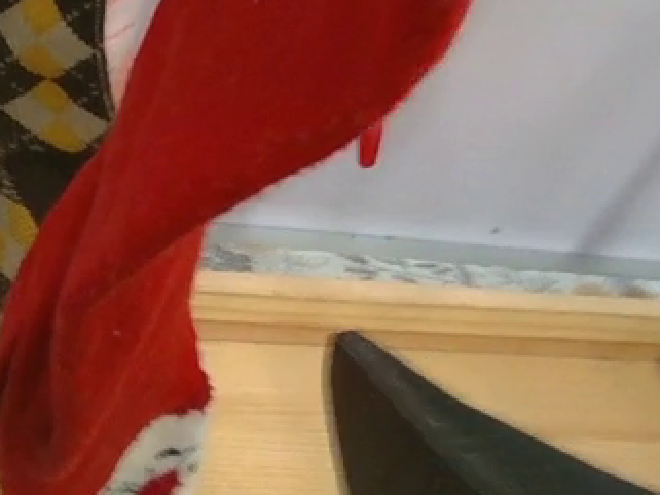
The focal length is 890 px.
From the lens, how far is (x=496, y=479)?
0.091 metres

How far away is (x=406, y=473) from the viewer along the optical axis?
0.117 metres

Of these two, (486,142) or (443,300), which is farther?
(486,142)

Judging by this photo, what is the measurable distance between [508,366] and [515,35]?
0.211 meters

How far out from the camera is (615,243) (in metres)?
0.758

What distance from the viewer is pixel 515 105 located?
0.622m

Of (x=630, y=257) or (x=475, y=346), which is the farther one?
(x=630, y=257)

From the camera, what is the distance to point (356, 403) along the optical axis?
0.140m

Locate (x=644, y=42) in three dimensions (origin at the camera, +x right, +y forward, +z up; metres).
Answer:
(0.195, 0.610, 0.131)

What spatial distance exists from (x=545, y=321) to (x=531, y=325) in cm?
1.0

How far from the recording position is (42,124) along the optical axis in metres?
0.263

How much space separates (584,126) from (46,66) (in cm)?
48.0

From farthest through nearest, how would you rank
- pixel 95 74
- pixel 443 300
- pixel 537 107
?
1. pixel 537 107
2. pixel 443 300
3. pixel 95 74

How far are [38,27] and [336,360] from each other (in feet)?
0.463

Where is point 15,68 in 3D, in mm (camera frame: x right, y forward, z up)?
(-93, 250, 53)

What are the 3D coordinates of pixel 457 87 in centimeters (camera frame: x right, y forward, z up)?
(7.9, 60.0, 10.4)

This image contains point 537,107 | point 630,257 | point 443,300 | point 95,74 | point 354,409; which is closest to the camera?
point 354,409

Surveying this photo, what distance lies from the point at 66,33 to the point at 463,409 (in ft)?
0.558

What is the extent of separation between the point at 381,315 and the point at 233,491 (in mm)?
148

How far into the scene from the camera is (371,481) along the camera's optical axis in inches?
5.25

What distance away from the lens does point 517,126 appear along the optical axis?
25.09 inches

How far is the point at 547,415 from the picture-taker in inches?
23.29

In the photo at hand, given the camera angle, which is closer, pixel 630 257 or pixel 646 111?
pixel 646 111
